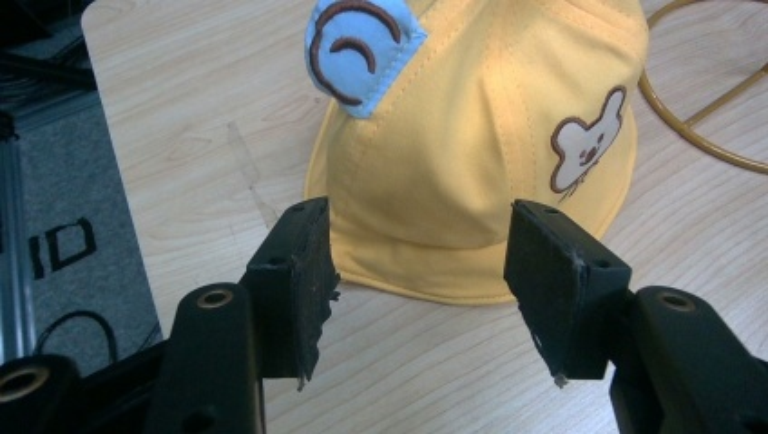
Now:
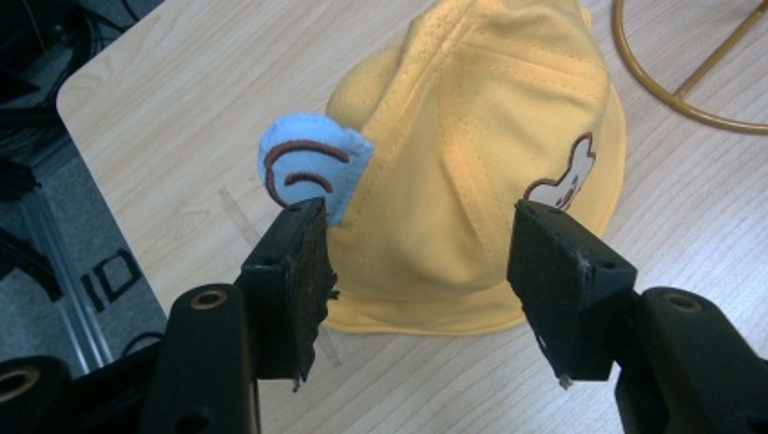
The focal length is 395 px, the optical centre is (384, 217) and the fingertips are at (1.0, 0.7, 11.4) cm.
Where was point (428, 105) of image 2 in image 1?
[484, 15]
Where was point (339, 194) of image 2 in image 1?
[379, 79]
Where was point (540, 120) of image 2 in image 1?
[582, 64]
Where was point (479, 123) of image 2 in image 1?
[522, 56]
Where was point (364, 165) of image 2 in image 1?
[413, 51]
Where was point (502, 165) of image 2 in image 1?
[539, 95]
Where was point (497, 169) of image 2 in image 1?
[534, 98]
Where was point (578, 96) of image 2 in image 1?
[621, 48]
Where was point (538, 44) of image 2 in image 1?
out of view
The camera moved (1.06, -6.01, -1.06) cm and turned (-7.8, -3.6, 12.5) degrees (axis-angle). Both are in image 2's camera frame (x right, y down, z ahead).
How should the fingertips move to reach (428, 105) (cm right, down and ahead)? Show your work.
In image 1: (484, 15)
Lens distortion: small
Corrected for the turn = (484, 15) rotated by (7.8, 3.6, -12.5) degrees = (463, -84)
Disparity in y = -84 - 105 = -189 px
Pixels from centre = -84 - 217 = -301 px
Depth = (focal length * move down - pixels from centre * move ahead) / disparity = (395 * (-6.01) - (-301) * (-1.06)) / (-189) = (-2373.95 - 319.06) / (-189) = -2693.01 / (-189) = 14.2 cm
Right of the camera = (x - centre x) * depth / focal length = (428 - 384) * 14.2 / 395 = 1.6 cm
Down from the camera = (y - centre y) * depth / focal length = (105 - 217) * 14.2 / 395 = -4.0 cm
From the fingertips = (right, down, depth) - fingertips = (1.6, -4.0, 14.2) - (1.0, 0.7, 11.4) = (0.6, -4.7, 2.8) cm
Between the fingers? no
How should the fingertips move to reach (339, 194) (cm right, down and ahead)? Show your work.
In image 1: (379, 79)
Lens distortion: small
Corrected for the turn = (379, 79) rotated by (7.8, 3.6, -12.5) degrees = (367, 18)
Disparity in y = 18 - 194 = -176 px
Pixels from centre = 18 - 217 = -199 px
Depth = (focal length * move down - pixels from centre * move ahead) / disparity = (395 * (-6.01) - (-199) * (-1.06)) / (-176) = (-2373.95 - 210.94) / (-176) = -2584.89 / (-176) = 14.7 cm
Right of the camera = (x - centre x) * depth / focal length = (339 - 384) * 14.7 / 395 = -1.7 cm
Down from the camera = (y - centre y) * depth / focal length = (194 - 217) * 14.7 / 395 = -0.9 cm
From the fingertips = (right, down, depth) - fingertips = (-1.7, -0.9, 14.7) - (1.0, 0.7, 11.4) = (-2.7, -1.6, 3.3) cm
Between the fingers? no
